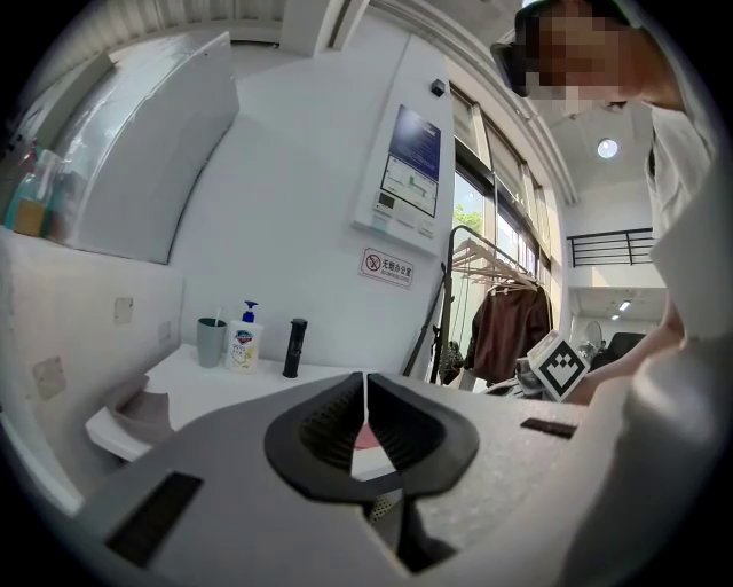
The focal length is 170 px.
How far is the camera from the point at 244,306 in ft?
1.648

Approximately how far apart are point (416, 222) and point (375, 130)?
534 mm

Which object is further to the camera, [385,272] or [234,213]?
[385,272]

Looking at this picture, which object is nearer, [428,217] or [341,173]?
[341,173]

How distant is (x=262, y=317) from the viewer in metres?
0.527

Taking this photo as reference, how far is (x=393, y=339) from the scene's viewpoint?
73.3cm

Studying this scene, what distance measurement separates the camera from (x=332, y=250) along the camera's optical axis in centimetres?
62.4

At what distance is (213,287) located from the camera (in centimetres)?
45.9

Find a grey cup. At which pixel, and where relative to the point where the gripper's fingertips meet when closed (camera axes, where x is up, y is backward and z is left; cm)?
(210, 341), offset (-7.7, -23.8, 41.0)

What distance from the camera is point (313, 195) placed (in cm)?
58.6

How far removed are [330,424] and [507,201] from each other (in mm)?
2770

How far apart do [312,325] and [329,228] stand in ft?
1.179

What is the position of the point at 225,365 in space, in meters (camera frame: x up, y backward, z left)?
(-0.209, -0.384, 0.395)

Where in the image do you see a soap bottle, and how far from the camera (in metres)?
(241,338), 0.389 metres

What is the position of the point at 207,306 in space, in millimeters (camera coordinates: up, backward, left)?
(-52, -451, 520)

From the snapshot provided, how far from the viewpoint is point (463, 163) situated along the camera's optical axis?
1.387 m

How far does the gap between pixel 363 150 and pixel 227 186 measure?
1.921ft

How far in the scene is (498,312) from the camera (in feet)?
3.586

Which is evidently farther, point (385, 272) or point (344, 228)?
point (385, 272)
